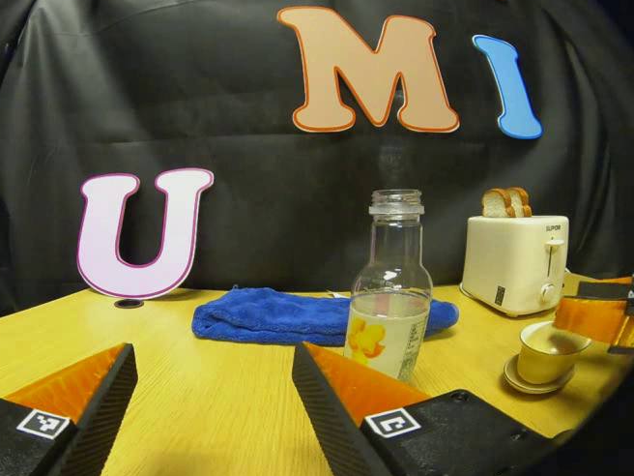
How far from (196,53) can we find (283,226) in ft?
1.559

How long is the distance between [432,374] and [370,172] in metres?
0.448

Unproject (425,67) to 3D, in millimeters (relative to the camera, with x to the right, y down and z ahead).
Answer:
(275, -403, 565)

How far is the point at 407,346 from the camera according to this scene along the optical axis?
21.9 cm

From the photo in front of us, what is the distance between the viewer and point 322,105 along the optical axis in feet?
1.786

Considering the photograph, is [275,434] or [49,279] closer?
[275,434]

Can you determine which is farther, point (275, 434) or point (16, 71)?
point (16, 71)

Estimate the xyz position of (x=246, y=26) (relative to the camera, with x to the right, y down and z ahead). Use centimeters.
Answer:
(-11.1, -51.9, 51.8)

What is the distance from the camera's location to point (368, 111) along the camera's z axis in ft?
1.866

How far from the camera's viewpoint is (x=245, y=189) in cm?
61.2

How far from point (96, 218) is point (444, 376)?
28.21 inches

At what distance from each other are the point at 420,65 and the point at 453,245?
447 millimetres

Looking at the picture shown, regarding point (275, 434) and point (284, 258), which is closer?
point (275, 434)

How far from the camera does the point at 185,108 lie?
0.563 m

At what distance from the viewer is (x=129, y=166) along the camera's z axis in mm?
582

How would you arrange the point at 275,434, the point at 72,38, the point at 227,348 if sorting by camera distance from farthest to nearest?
1. the point at 72,38
2. the point at 227,348
3. the point at 275,434

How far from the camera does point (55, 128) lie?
0.491 m

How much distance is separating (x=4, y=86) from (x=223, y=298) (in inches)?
32.82

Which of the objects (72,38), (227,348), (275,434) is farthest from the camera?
(72,38)

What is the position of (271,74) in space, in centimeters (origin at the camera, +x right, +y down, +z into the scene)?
(-7.2, -37.9, 55.2)

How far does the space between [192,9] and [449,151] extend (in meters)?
0.691

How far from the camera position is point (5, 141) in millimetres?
421

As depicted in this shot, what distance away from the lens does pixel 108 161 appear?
0.569 metres
